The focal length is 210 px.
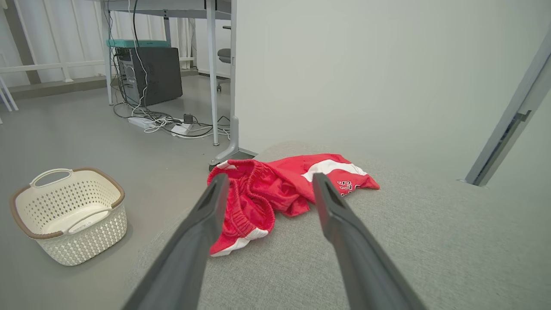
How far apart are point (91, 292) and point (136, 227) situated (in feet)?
0.738

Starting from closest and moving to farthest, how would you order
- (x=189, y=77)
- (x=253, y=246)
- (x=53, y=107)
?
(x=253, y=246), (x=53, y=107), (x=189, y=77)

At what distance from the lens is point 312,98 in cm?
83.2

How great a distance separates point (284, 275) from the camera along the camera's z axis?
0.219m

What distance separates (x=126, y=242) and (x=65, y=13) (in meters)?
2.233

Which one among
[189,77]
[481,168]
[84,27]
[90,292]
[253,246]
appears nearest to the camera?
[253,246]

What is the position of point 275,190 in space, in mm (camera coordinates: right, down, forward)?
(1, 34, 271)

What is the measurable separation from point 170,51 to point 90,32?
0.889 meters

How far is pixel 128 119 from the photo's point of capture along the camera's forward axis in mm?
1459

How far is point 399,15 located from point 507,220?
0.608 metres

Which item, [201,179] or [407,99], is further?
[201,179]

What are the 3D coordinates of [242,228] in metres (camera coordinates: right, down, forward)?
(-0.034, 0.068, 0.221)

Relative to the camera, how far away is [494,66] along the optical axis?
21.72 inches

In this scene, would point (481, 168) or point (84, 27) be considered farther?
point (84, 27)

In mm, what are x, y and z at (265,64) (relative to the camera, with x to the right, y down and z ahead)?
(-39, -406, 862)

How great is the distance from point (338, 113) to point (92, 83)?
2363 millimetres

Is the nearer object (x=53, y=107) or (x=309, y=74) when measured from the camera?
(x=309, y=74)

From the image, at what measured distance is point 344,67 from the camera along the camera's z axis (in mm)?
734

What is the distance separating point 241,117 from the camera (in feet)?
3.372

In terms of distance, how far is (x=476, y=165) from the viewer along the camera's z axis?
2.194 ft

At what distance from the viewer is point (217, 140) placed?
1289 millimetres

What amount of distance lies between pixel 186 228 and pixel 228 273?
17.5 cm

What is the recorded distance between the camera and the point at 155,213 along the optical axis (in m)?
0.775
